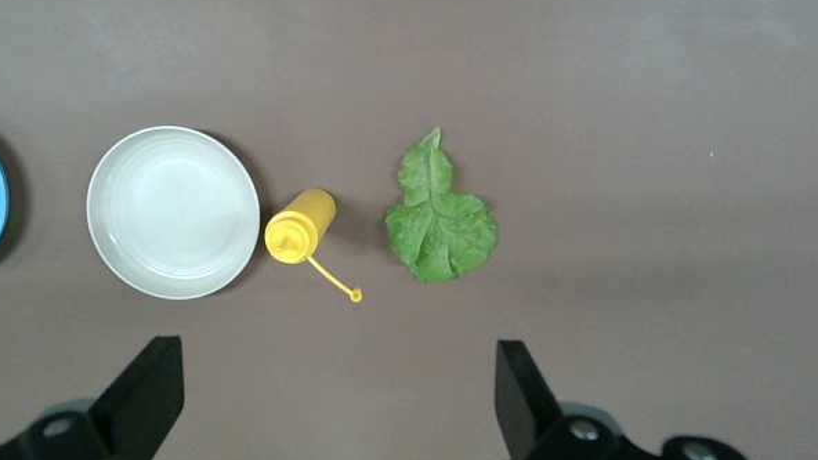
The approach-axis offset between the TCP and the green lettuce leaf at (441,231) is 0.420 metres.
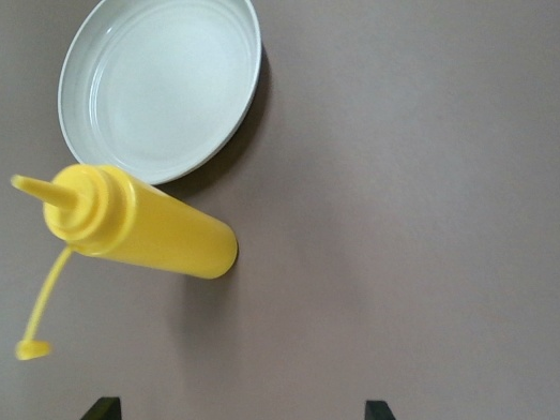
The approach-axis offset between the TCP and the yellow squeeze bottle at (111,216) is 0.042 metres.
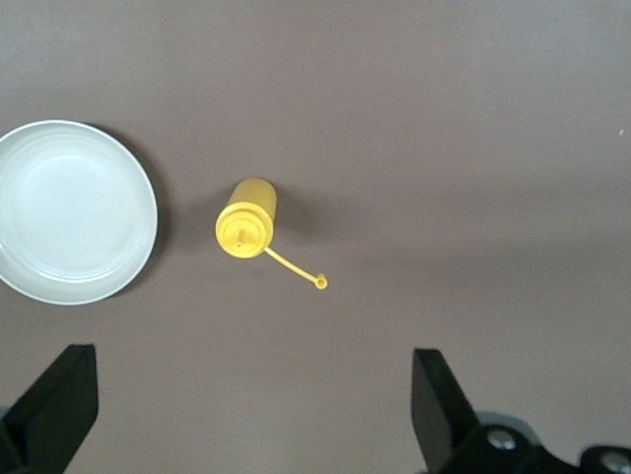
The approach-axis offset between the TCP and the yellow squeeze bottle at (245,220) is 0.273 metres.
